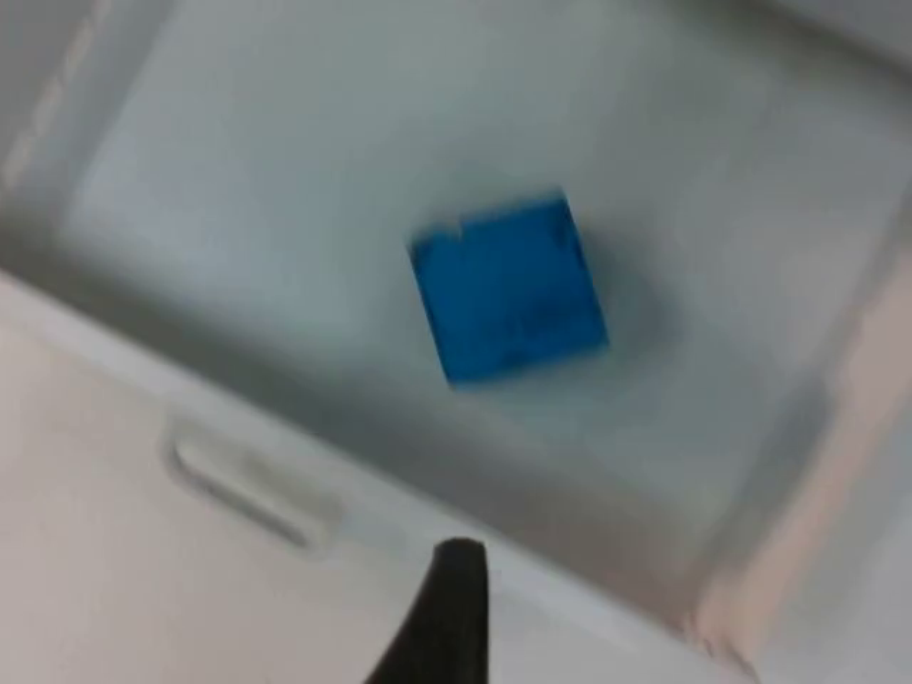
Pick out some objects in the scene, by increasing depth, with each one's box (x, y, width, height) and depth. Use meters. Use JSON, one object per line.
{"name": "blue box", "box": [410, 195, 198, 188], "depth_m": 0.257}
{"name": "white drawer", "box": [0, 0, 912, 671], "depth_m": 0.329}

